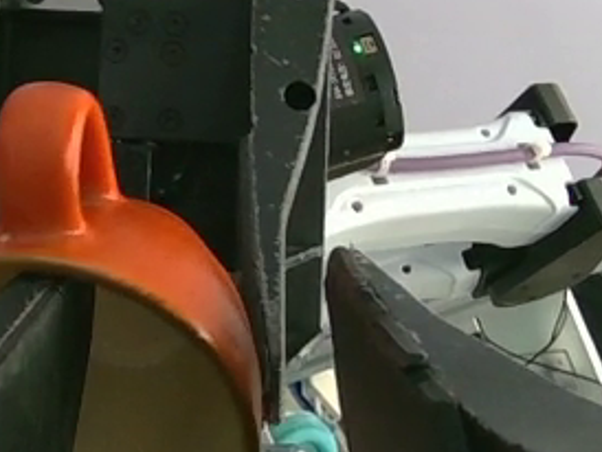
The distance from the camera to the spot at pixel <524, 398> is 8.5cm.
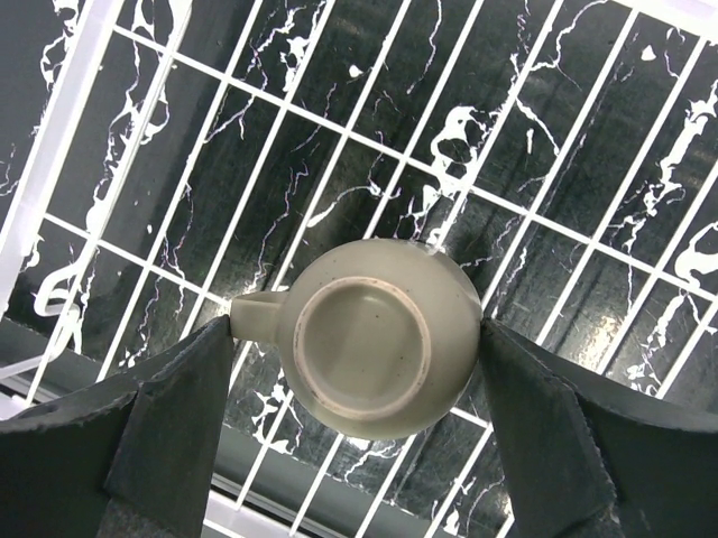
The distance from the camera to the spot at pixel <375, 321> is 11.9cm.
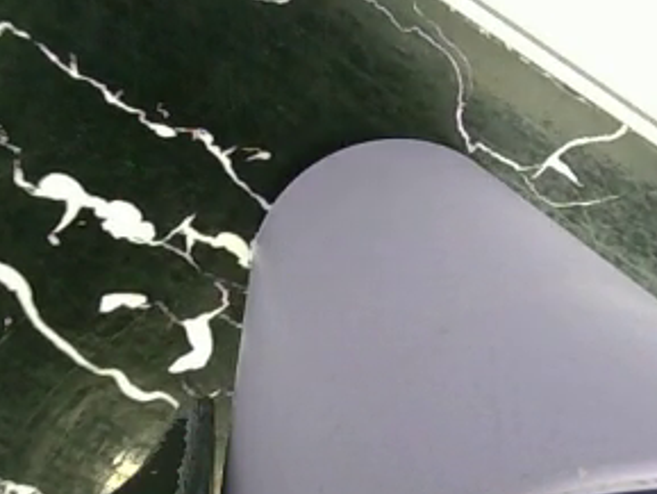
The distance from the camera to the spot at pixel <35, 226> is 20.6cm.
